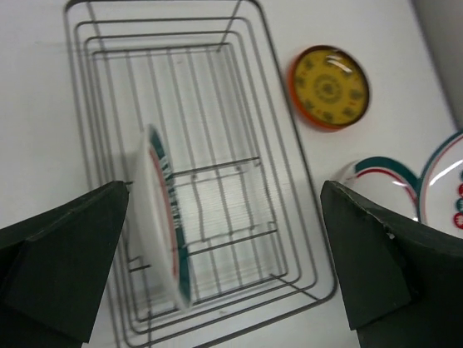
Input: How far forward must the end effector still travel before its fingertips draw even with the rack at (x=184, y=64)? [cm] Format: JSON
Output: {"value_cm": 34.1}
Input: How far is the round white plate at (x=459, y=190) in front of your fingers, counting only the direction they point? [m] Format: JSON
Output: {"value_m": 0.108}
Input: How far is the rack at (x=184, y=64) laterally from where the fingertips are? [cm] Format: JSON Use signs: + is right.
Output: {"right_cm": -7.2}
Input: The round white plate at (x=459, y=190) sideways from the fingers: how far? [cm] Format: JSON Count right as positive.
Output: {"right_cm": 25.1}
